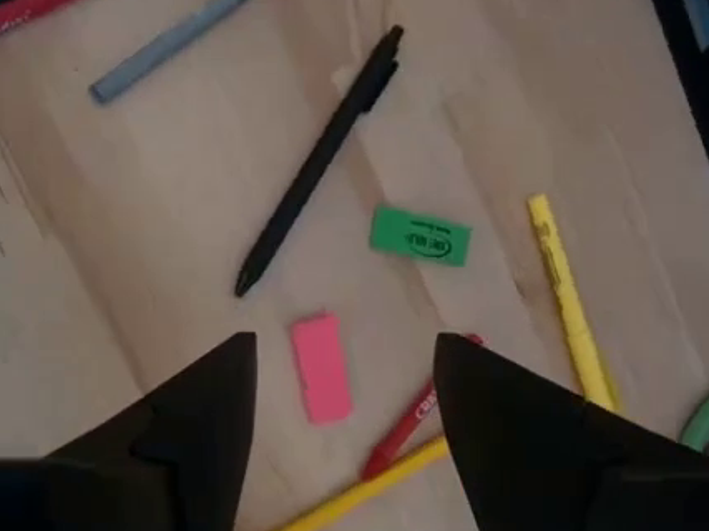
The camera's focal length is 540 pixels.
Operator: Which one is more distant from the lens: the thin yellow pencil at (567,297) or the slender black pen at (317,158)?
Robot: thin yellow pencil
Operator: What's the range from the camera to the surface at (510,324)? Answer in centimetres. Roughly is fine. Digits only.
Robot: 29
Operator: Give the depth of the surface at (70,82) relative to the camera. Answer in centimetres. Roughly is fine. Digits only.
Robot: 21
Operator: What's the depth to the surface at (176,148)? Answer in centimetres. Roughly is fine. Digits only.
Robot: 22
Operator: Which one is more in the foreground, the surface at (278,146) or the surface at (520,259)?
Robot: surface at (278,146)
Operator: Where along the depth axis is the surface at (580,384), counting from the camera? Answer in centimetres. Roughly is fine. Digits only.
Robot: 30
Operator: Estimate depth: the surface at (429,433). Answer in centimetres. Roughly is fine. Digits only.
Robot: 27
